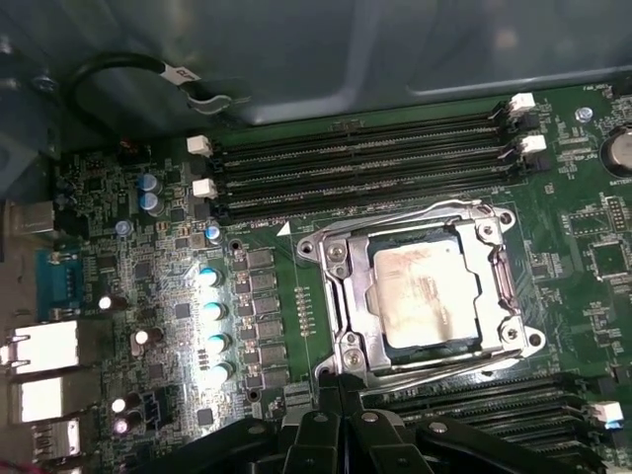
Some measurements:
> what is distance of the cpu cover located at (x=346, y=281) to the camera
~6.8 inches
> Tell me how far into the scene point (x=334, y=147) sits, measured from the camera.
~7.4 inches
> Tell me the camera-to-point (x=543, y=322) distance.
~6.9 inches
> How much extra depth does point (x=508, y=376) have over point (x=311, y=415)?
~2.2 inches
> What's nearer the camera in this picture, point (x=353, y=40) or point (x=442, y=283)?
point (x=353, y=40)
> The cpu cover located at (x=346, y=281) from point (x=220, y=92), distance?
~3.8 inches
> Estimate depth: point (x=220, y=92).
~6.5 inches
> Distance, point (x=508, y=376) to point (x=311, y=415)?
~4.1 inches
